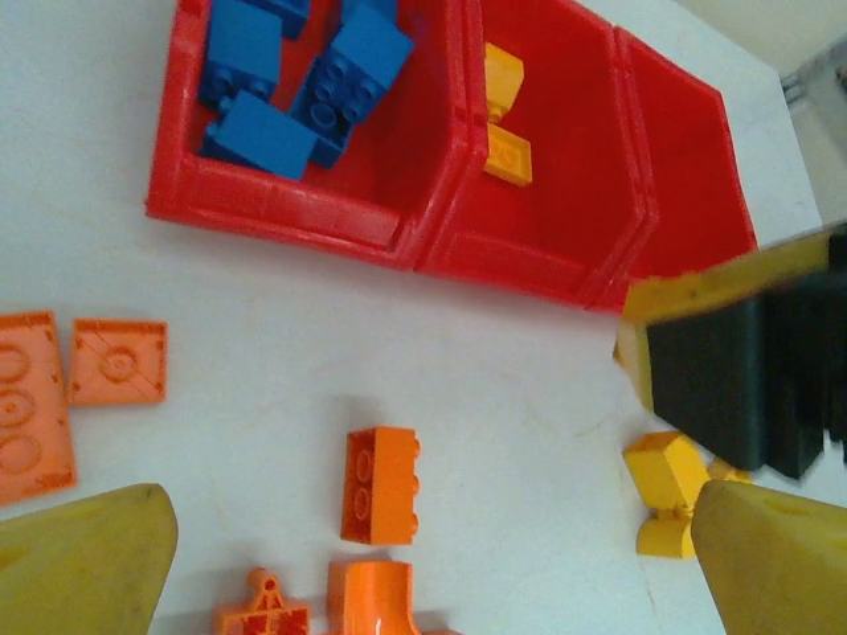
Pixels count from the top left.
From the camera's view, does putting your hand on the left side of the orange brick located at x=36, y=449 and pushing move the orange brick located at x=36, y=449 toward the block located at x=254, y=135?

yes

After rotating the image a quarter turn to the left, would the curved orange lego located at x=368, y=592 sit above or below the orange brick located at x=36, y=449?

above

To extend this photo's scene beyond the block located at x=254, y=135, continuing away from the gripper, should I add canvas on the right or left edge?

left

